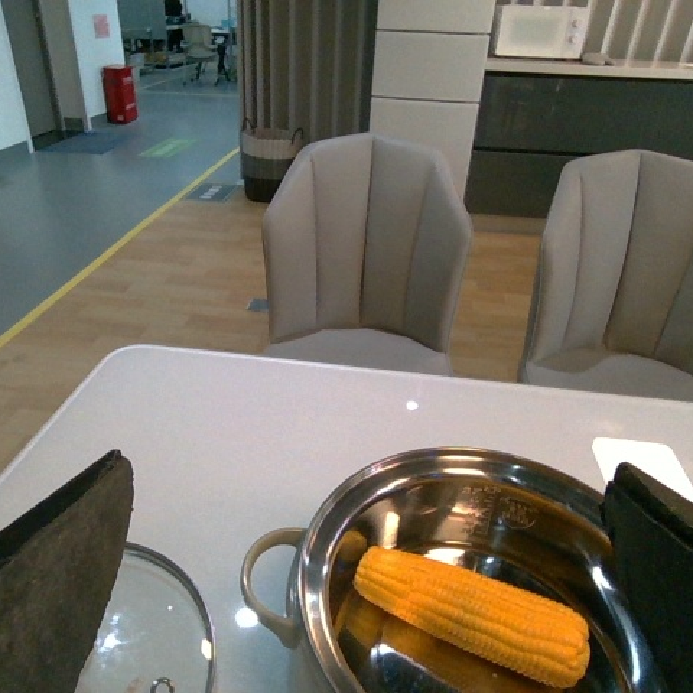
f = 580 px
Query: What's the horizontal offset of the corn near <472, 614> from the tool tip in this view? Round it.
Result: right by 10 cm
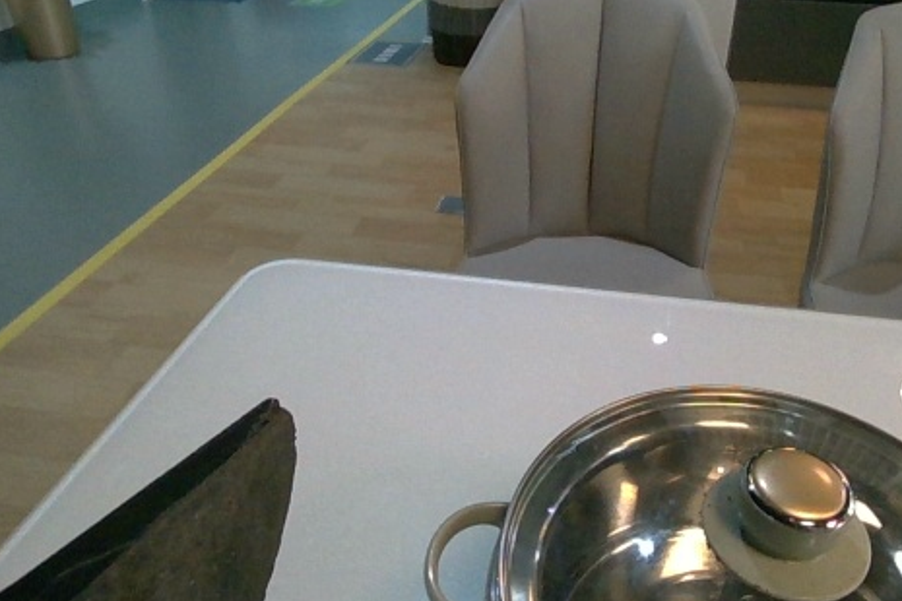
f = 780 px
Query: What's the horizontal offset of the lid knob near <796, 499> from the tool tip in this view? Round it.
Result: right by 10 cm
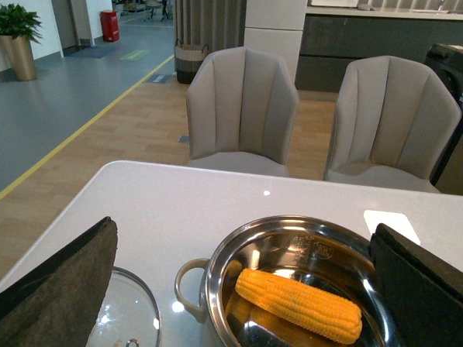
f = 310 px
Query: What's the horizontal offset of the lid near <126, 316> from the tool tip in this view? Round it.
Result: left by 14 cm
